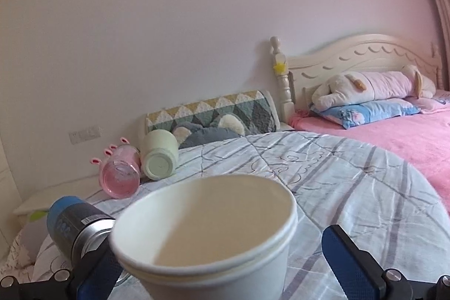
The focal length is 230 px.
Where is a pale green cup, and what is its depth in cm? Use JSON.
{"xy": [159, 160], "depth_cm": 38.0}
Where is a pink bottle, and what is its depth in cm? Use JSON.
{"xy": [120, 172], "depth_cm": 34.1}
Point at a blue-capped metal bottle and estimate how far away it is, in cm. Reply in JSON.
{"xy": [76, 227], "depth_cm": 14.9}
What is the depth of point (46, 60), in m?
1.113
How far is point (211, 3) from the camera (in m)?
1.127
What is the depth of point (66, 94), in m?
1.218
